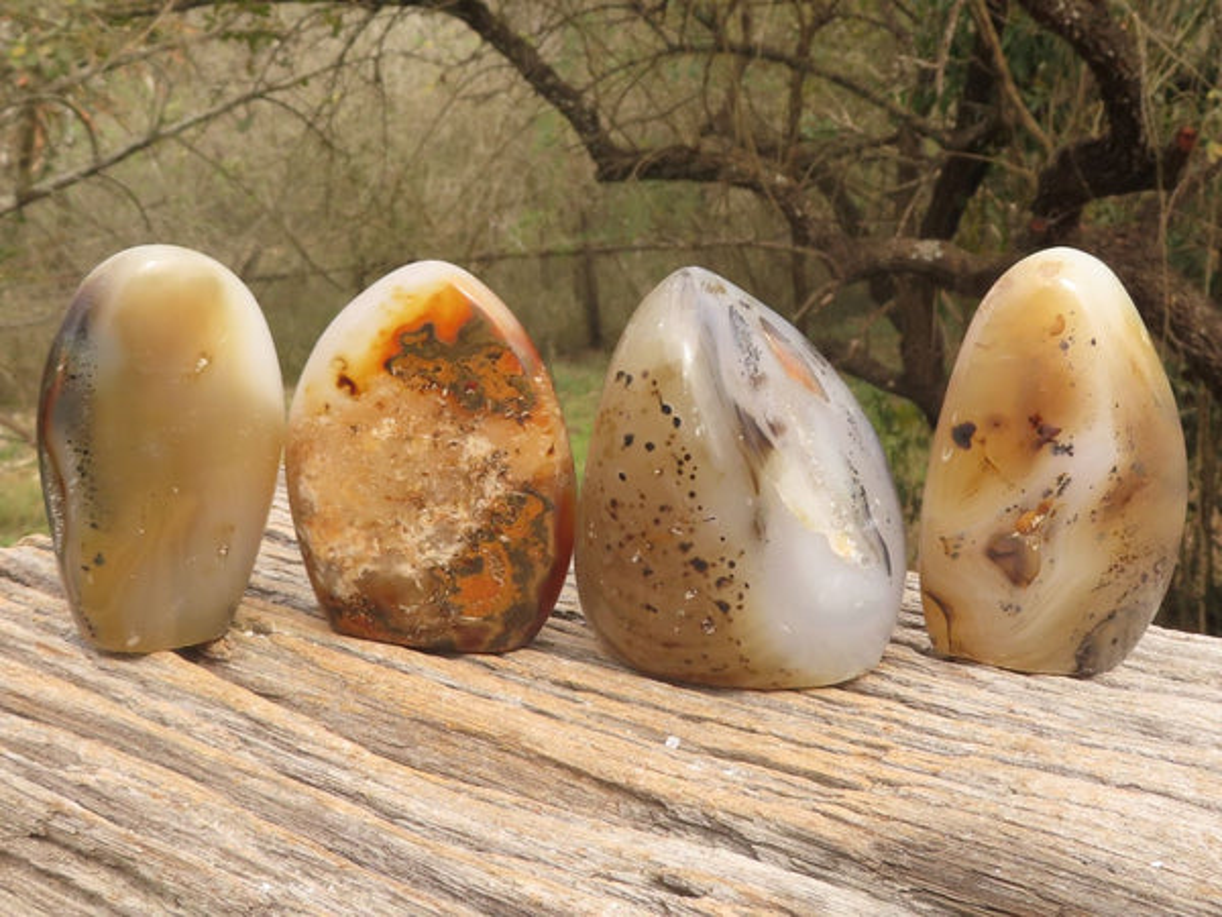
Input: Any idea how wide the orange banded agate stone located at <432, 469> is in centimeters?
Output: 5.2 cm.
Input: I'm about to grab the cream colored agate stone located at <1051, 477>. How wide is it in centimeters?
Output: 4.6 cm.
Input: Width across the grey and white agate stone located at <736, 500>, please. Use centimeters.
Output: 5.6 cm.
